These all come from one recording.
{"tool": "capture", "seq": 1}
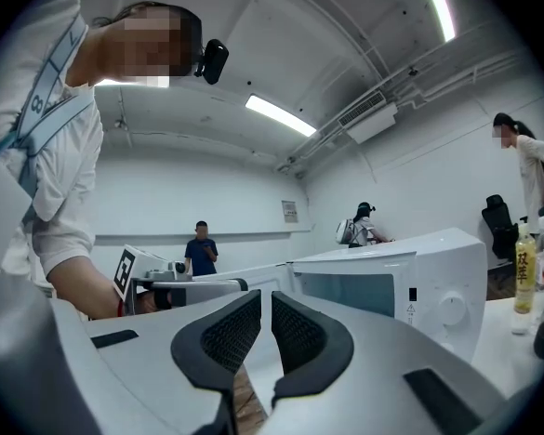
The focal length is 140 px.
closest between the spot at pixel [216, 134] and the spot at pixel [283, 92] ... the spot at pixel [283, 92]
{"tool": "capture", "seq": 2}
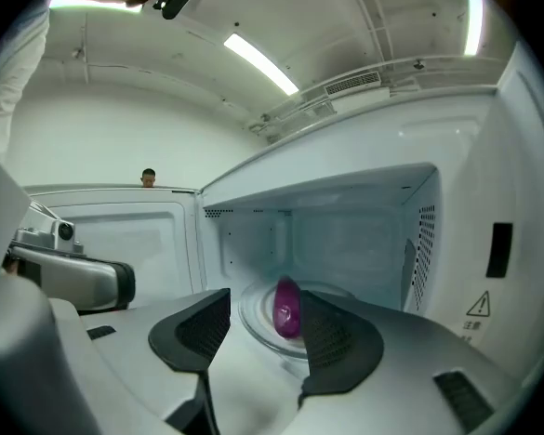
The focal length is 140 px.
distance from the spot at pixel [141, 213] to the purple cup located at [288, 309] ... 0.26 m
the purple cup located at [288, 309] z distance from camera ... 0.15 m
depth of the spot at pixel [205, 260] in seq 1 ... 1.73 m
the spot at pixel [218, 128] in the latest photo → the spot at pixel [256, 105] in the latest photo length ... 0.95 m
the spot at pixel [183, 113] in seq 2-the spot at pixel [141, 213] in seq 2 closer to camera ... the spot at pixel [141, 213] in seq 2
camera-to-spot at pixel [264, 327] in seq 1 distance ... 0.33 m
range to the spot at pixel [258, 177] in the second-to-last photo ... 3.10 m
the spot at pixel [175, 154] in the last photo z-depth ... 1.81 m
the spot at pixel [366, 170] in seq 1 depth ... 2.52 m
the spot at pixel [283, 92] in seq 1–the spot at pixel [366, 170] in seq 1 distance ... 2.14 m
